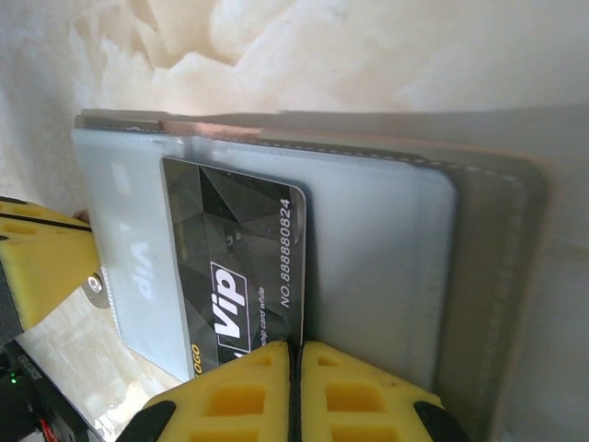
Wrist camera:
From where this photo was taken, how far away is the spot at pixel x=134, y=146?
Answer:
I'd say 11 centimetres.
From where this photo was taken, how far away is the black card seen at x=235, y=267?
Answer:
I'd say 10 centimetres.
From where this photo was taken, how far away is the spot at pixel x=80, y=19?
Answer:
I'd say 12 centimetres.
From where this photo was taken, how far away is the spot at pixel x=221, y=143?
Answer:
I'd say 9 centimetres.
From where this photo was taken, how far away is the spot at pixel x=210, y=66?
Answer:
I'd say 9 centimetres.
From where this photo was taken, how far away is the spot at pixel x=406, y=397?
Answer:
I'd say 6 centimetres.
